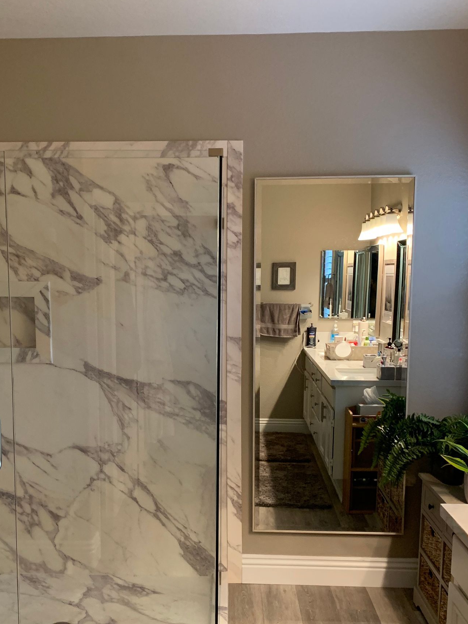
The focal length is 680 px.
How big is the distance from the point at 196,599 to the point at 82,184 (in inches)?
66.3

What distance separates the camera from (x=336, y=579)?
3290 millimetres

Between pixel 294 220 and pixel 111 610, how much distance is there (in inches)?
74.2

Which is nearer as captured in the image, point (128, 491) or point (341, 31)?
point (128, 491)

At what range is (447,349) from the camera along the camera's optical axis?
10.7 ft

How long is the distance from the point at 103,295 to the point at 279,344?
40.2 inches

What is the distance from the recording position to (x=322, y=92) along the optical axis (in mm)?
3234

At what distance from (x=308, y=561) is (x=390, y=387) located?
0.95m

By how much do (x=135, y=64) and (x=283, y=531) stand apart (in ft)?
7.59

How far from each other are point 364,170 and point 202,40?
3.10ft

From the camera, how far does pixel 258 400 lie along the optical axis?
326 cm

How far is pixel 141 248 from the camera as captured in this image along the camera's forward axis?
259 centimetres

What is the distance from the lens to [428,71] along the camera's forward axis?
322cm

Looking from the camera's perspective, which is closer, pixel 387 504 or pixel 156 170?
pixel 156 170

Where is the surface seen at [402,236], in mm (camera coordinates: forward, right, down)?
(3224, 774, -341)

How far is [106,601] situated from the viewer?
2584mm

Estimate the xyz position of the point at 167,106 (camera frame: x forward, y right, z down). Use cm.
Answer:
(322, -31, -94)

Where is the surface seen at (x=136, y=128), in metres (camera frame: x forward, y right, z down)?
(3.22, -0.45, -0.85)

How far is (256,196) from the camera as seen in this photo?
322 cm

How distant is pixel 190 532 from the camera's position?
8.78 feet

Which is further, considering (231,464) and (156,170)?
(231,464)
